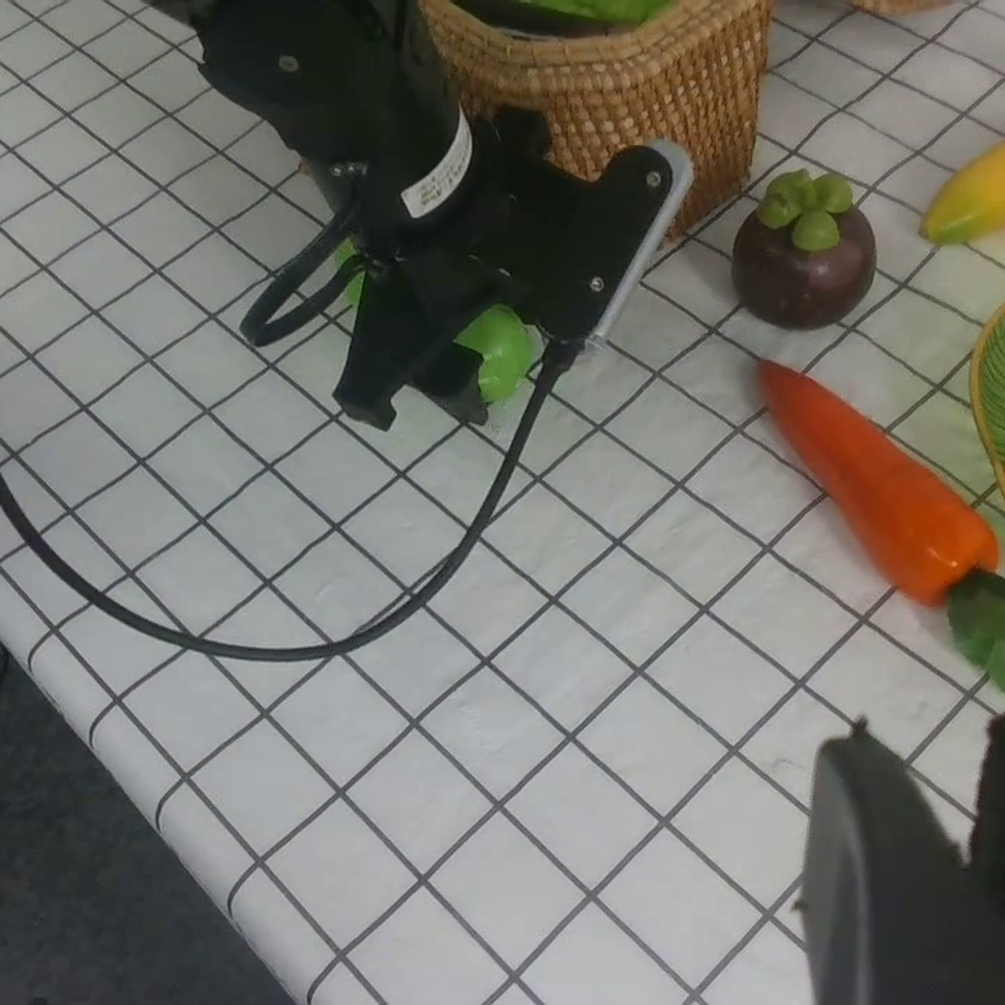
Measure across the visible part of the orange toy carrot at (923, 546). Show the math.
Real size ≈ 4.1 cm
Opposite edges: (891, 582), (965, 502)
Size in pixels = √((965 - 891)² + (582 - 502)²) = 109 px
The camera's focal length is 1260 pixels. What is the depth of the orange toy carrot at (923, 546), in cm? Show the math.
Distance from the camera = focal length · real size / size in pixels = 1260 · 4.1 / 109 = 47.4 cm
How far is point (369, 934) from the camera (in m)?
0.462
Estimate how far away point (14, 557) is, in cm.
57.2
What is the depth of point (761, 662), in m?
0.506
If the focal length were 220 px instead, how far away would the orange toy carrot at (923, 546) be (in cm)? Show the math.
Distance from the camera = focal length · real size / size in pixels = 220 · 4.1 / 109 = 8.3 cm
